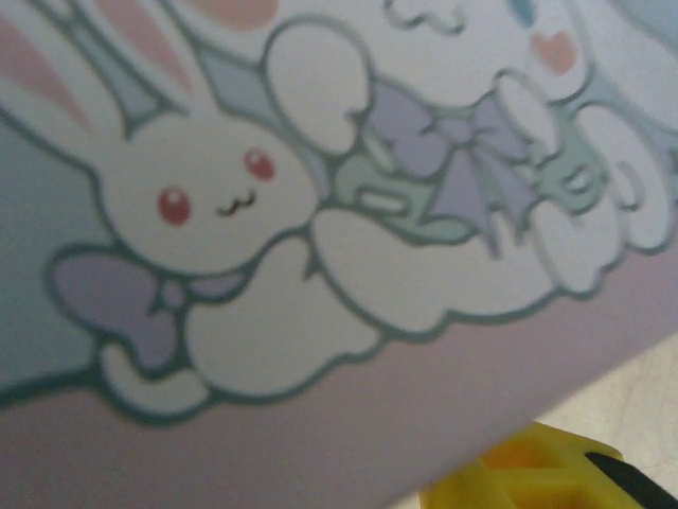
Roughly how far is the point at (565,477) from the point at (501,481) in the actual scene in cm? ~1 cm.
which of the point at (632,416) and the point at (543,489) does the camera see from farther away The point at (632,416).
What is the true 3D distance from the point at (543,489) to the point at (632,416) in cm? ~15 cm.
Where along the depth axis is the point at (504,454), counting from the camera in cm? ~7 cm.
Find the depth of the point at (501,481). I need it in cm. ~6 cm.
